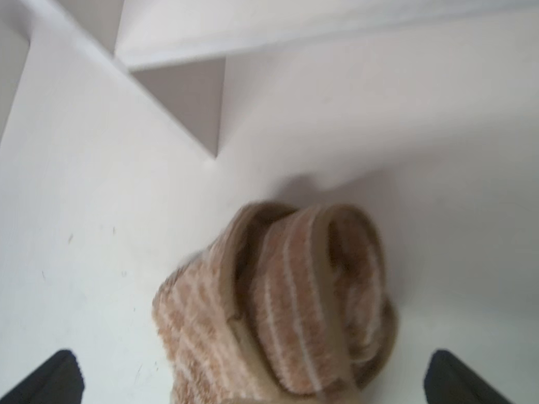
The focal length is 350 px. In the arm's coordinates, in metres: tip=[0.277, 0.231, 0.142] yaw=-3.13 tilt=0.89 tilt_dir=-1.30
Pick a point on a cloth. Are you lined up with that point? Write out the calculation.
Cloth: at (269, 336)
Spot straight below the gripper: (300, 351)
Offset right in the picture ≈ -0.015 m
Offset up in the picture ≈ 0.005 m
Picture right, in the arm's axes = (cos(yaw), sin(yaw)) = (cos(-3.13), sin(-3.13)) = (-1.000, -0.012)
Picture up, in the arm's axes = (-sin(yaw), cos(yaw)) = (0.012, -1.000)
Move = offset right * picture right + offset up * picture up = -0.015 * (-1.000, -0.012) + 0.005 * (0.012, -1.000) = (0.015, -0.005) m
Target = tip + move = (0.277, 0.231) + (0.015, -0.005) = (0.292, 0.226) m
Distance to move = sqrt(0.015^2 + (-0.005)^2) = 0.016 m
Lined up (within 0.02 m)? 0.016 < 0.02, so yes
